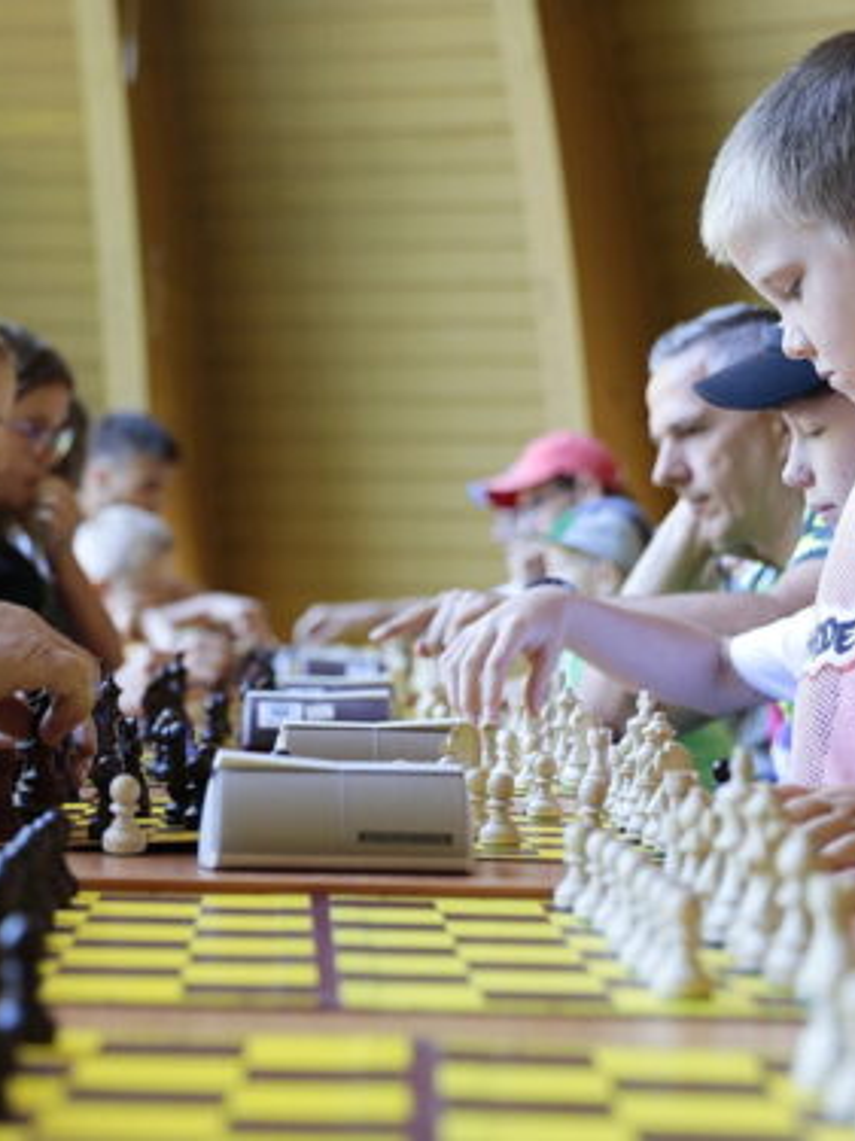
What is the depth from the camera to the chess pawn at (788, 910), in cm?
171.1
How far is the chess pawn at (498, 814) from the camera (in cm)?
262.1
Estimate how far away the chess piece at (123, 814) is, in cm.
257.4
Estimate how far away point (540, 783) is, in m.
3.055
